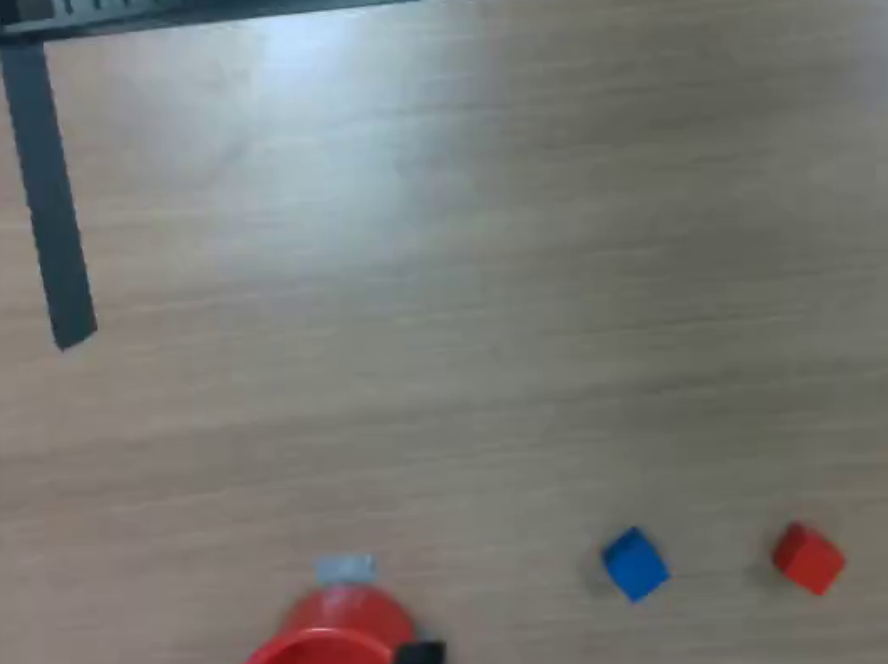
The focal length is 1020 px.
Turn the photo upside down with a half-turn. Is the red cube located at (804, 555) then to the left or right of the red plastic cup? Left
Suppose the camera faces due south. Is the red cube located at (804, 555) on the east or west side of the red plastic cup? West
